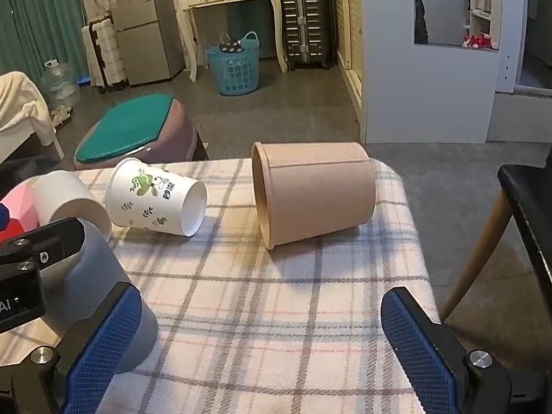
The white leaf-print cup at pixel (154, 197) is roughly 0.06 m across.
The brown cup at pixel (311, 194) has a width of 0.07 m.
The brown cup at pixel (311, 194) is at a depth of 0.25 m.
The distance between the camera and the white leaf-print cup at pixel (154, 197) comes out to 0.29 m.
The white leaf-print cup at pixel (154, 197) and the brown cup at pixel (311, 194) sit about 0.14 m from each other.
